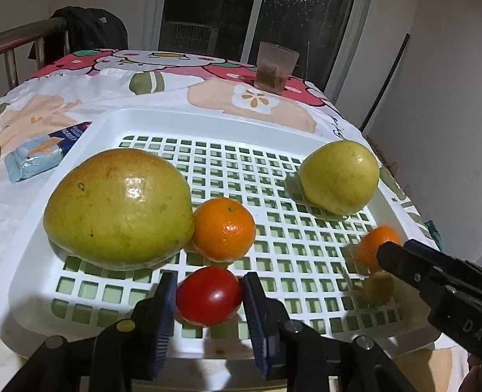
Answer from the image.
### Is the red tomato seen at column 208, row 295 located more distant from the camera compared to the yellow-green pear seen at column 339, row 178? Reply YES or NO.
NO

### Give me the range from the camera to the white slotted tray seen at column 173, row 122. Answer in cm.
25.0 cm

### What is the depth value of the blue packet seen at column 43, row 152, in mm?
175 mm

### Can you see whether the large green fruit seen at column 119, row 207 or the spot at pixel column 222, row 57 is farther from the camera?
the spot at pixel column 222, row 57

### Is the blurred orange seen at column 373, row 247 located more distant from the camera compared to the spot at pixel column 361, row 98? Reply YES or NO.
NO

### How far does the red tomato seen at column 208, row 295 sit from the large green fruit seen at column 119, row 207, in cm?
5.6 cm

